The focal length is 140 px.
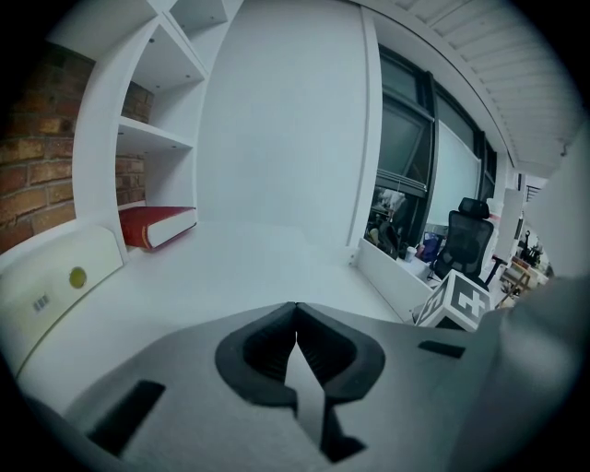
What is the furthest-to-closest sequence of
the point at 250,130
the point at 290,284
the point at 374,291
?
the point at 250,130
the point at 374,291
the point at 290,284

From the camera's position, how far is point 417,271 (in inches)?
38.58

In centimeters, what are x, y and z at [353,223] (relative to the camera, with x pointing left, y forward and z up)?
(-35.8, 82.3, 7.5)

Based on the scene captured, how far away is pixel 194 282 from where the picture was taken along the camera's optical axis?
16.3 centimetres

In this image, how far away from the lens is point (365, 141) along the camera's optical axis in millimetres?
669

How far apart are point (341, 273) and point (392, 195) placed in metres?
1.518

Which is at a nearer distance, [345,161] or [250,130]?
[250,130]

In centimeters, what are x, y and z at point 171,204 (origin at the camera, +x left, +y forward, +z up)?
(41.7, 37.2, 10.6)

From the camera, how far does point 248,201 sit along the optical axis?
0.728 meters

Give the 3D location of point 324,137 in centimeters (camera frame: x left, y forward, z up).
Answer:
(-15.3, 65.1, 52.8)

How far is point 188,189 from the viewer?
0.366m

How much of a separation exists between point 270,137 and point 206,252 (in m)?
0.662

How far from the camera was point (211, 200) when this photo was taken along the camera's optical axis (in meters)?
0.700

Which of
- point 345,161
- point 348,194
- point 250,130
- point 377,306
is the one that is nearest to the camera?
point 377,306

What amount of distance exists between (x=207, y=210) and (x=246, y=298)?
748mm

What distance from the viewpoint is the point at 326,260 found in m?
0.486

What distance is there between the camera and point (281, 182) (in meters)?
0.713

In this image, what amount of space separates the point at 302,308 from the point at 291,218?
0.710 m

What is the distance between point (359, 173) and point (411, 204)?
1113 mm

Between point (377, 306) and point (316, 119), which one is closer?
point (377, 306)

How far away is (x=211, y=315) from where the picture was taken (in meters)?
0.122

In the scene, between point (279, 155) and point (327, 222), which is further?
point (327, 222)

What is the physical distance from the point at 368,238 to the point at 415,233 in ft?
2.591
